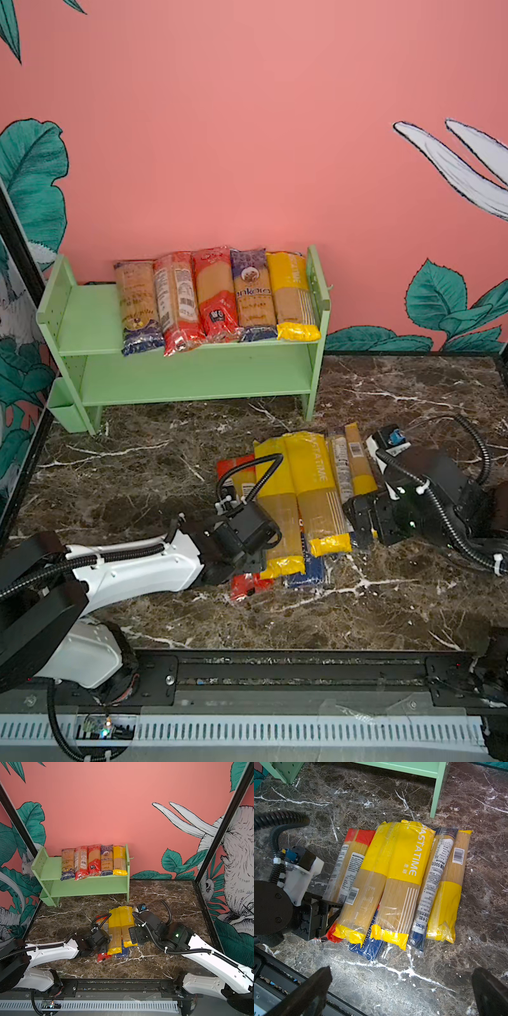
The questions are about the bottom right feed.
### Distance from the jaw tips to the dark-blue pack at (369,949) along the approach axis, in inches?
Close to 6.4 in.

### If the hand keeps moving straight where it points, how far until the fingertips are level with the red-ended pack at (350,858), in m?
Approx. 0.293 m.

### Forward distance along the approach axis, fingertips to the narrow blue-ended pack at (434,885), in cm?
Approximately 22.1 cm.

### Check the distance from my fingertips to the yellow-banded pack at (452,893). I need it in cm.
Close to 25.6 cm.

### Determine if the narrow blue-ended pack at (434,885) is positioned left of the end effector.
No

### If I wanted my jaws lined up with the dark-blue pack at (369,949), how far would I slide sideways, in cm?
Close to 6.5 cm to the left.

